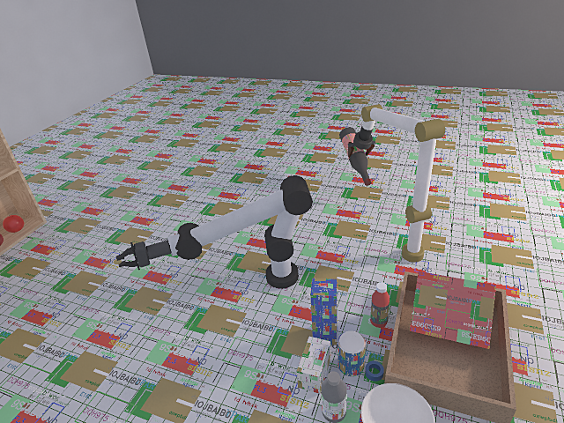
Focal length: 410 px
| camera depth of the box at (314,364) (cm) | 109.2 |
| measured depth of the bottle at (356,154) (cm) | 178.8 |
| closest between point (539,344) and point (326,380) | point (326,380) |
